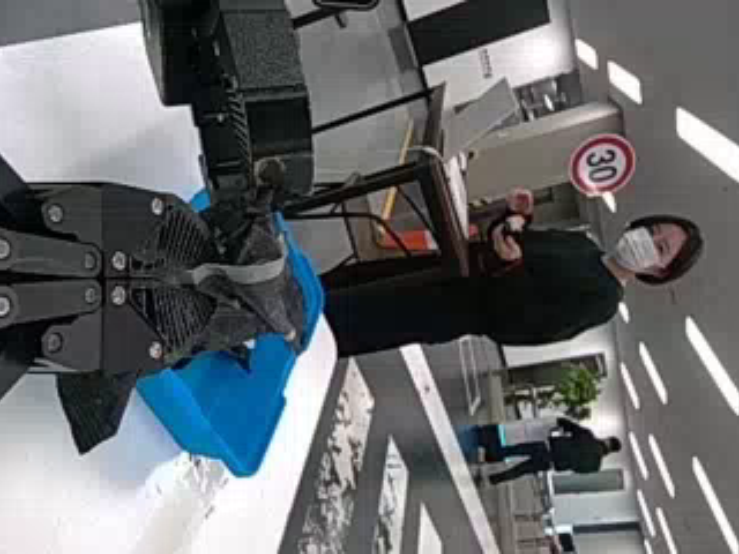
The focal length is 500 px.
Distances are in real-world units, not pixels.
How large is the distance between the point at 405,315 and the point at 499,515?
6381 millimetres

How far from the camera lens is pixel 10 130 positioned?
1.291 feet

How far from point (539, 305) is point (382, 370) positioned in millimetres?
2404

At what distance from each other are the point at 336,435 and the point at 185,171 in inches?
90.58

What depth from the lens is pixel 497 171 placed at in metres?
5.258

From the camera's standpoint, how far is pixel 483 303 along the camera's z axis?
1.470m

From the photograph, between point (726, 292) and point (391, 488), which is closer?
point (391, 488)

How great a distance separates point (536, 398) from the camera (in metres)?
7.923

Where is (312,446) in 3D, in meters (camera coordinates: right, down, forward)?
(-0.272, 0.817, 2.415)

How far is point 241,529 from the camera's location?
1.855 ft

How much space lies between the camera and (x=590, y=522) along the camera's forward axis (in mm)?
8765

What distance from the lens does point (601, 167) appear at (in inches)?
137.63

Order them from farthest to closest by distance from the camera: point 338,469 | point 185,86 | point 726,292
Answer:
point 726,292 > point 338,469 > point 185,86

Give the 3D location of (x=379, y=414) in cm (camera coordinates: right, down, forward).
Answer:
(7.0, 92.7, 338.4)

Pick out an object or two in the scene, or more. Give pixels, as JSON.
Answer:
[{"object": "black plastic packet", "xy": [264, 289]}]

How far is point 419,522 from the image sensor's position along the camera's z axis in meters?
3.562

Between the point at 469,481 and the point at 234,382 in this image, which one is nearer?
the point at 234,382

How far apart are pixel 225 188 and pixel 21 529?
0.927 feet
